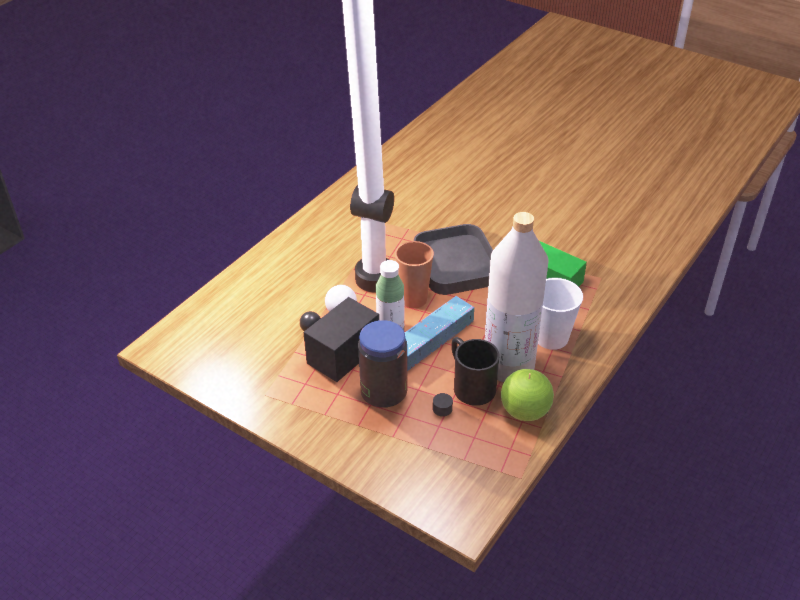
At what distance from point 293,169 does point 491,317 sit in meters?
2.131

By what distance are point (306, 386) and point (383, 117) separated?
2.362 m

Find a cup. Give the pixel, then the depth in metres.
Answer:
[558, 320], 1.565 metres

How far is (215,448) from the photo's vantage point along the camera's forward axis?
99.56 inches

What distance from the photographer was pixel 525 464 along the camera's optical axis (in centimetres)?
144.4

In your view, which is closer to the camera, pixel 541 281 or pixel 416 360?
pixel 541 281

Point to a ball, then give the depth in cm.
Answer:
[308,319], 163.3 cm

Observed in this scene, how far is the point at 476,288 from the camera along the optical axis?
1740 millimetres

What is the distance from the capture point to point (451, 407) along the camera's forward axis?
151.2 centimetres

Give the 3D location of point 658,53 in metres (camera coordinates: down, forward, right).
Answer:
(-0.630, 2.406, 0.661)

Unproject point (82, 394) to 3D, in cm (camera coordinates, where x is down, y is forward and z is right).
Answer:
(26.9, 267.6, -90.3)

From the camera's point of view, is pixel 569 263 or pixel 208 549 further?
pixel 208 549

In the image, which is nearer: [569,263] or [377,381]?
[377,381]

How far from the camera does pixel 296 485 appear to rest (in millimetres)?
2438

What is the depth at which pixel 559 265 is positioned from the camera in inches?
67.36

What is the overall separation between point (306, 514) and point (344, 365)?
36.40 inches

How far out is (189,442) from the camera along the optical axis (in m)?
2.545

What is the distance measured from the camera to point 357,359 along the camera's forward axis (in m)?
1.592

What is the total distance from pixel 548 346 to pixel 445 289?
0.733 ft
